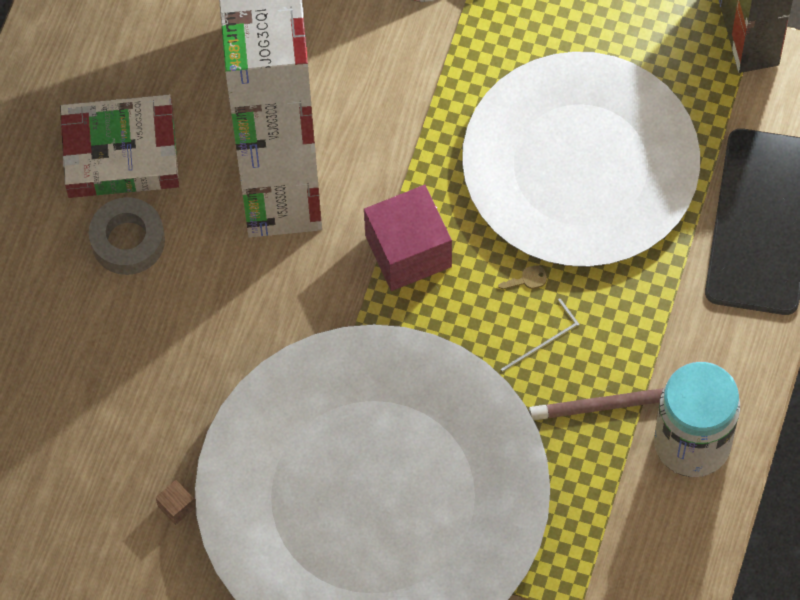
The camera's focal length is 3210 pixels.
[INFO] the spot at pixel [33, 354] distance from viewpoint: 252 centimetres
[INFO] the plate at [581, 158] → the box at [271, 114] length: 32 centimetres
[INFO] the spot at pixel [377, 302] z distance from camera: 253 centimetres
[INFO] the box at [271, 114] depth (from camera): 236 centimetres
